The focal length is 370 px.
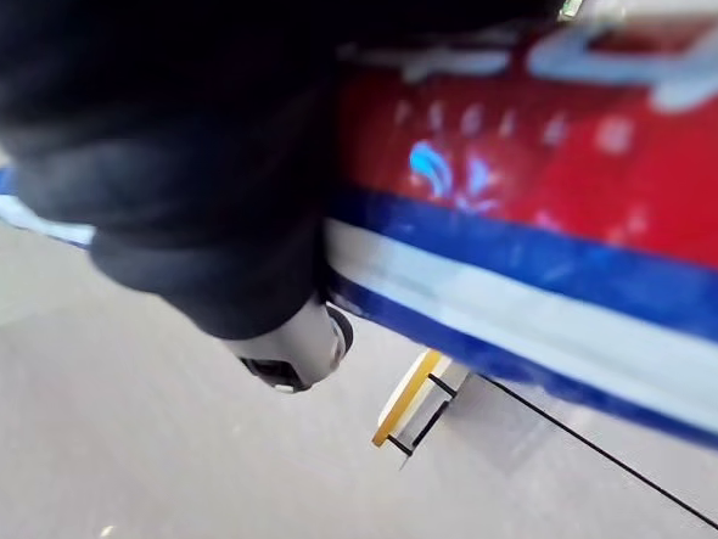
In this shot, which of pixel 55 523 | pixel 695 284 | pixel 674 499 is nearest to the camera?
pixel 695 284

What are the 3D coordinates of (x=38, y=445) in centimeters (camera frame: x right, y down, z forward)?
(-63.2, 34.7, 66.8)

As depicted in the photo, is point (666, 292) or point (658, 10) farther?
point (658, 10)

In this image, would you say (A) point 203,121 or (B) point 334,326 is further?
(B) point 334,326

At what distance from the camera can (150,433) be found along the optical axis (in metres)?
0.691

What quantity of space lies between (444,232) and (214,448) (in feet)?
2.406

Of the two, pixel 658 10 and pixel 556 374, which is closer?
pixel 556 374

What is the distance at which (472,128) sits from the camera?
5.7 cm

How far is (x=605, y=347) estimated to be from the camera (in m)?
0.053

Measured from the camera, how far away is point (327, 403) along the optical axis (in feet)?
1.918

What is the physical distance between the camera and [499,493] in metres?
0.480

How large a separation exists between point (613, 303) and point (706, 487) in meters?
0.486

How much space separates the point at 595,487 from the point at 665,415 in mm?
484

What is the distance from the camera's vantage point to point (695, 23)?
49mm

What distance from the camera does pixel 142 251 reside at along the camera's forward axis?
0.059 meters

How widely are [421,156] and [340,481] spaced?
0.677 meters

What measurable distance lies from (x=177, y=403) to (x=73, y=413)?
0.884ft

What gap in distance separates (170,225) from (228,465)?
735mm

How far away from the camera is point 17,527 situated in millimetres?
554

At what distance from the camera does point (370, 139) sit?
6.6 cm

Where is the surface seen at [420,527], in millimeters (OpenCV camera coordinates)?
(96, 404, 561)

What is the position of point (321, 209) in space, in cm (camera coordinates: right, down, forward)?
(-0.7, -1.2, 7.3)

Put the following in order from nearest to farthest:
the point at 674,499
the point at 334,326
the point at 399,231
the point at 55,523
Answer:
1. the point at 399,231
2. the point at 334,326
3. the point at 674,499
4. the point at 55,523
